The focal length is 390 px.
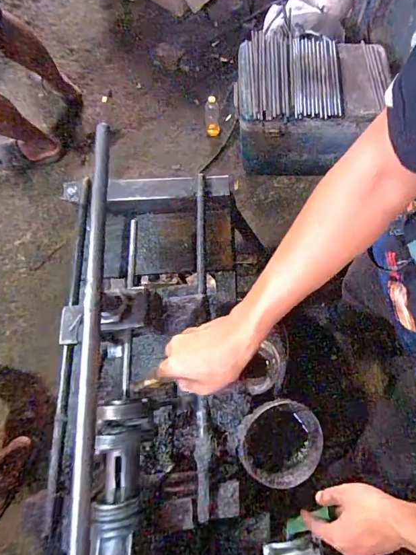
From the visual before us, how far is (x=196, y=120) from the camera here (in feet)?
5.113

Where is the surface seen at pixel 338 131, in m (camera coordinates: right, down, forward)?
(0.416, -0.468, 1.116)

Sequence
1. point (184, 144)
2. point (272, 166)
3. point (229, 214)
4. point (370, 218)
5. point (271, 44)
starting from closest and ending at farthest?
1. point (370, 218)
2. point (229, 214)
3. point (271, 44)
4. point (272, 166)
5. point (184, 144)

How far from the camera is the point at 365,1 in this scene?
138.7 centimetres

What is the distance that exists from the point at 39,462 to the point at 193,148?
1181mm

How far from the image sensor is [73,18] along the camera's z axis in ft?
6.323

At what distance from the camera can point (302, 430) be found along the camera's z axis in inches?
25.21

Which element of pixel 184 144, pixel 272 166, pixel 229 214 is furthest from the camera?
pixel 184 144

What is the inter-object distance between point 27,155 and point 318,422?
148.3 centimetres

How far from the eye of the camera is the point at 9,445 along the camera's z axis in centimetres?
137.0

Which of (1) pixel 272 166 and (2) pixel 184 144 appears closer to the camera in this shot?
(1) pixel 272 166

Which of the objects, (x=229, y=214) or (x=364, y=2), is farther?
(x=364, y=2)

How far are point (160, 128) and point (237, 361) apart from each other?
1.332 m

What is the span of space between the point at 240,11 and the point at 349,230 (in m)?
1.710

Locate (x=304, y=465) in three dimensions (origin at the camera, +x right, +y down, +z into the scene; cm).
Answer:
(15.7, 27.7, 62.8)

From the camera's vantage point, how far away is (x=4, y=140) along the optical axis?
1682 millimetres

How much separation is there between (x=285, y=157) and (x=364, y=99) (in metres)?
0.330

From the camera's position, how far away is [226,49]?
5.293 feet

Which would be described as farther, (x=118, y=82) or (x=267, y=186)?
(x=118, y=82)

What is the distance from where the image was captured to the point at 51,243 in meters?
1.517

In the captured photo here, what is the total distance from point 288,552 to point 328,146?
1.071 metres

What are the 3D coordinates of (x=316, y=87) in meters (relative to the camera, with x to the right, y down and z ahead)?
(0.339, -0.595, 1.086)

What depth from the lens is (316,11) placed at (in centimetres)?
139.1
